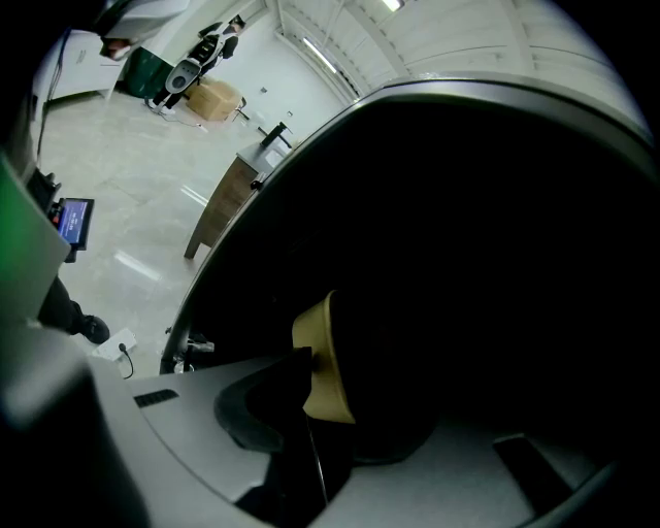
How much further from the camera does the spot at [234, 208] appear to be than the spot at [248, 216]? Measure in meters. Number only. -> 0.596
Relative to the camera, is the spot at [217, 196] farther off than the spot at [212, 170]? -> no
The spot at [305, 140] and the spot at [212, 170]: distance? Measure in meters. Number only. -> 2.152
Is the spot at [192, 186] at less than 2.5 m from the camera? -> yes
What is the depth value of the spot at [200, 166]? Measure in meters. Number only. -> 1.258
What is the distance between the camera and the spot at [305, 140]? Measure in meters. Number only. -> 0.075
